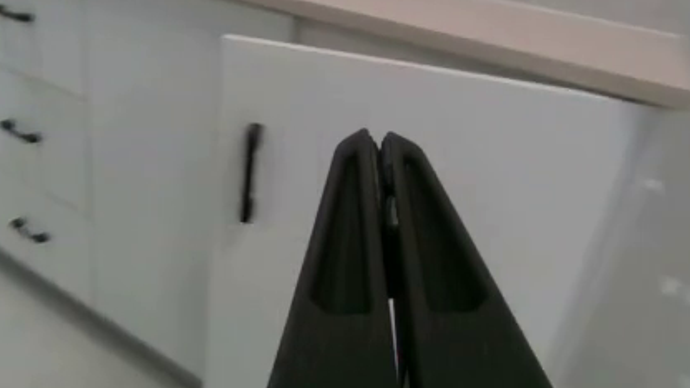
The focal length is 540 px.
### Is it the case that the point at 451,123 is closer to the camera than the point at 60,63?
yes

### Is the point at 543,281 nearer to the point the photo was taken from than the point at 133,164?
yes

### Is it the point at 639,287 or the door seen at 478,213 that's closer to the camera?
door seen at 478,213

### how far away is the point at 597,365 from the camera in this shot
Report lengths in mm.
1311

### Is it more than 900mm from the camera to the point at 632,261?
yes

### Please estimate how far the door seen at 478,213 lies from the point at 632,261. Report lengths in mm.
763

